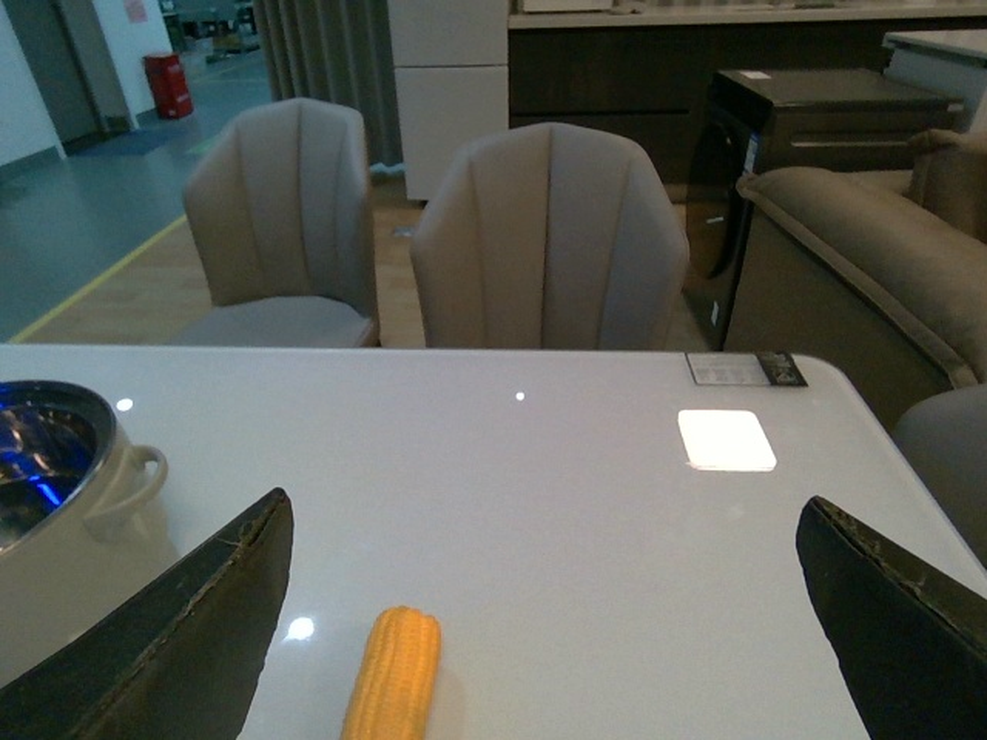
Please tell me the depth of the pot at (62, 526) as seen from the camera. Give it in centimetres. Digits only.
38.3
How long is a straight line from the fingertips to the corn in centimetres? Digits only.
33.4
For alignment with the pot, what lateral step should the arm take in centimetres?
left: 28.0
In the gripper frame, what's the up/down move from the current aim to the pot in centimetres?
down: 20.3
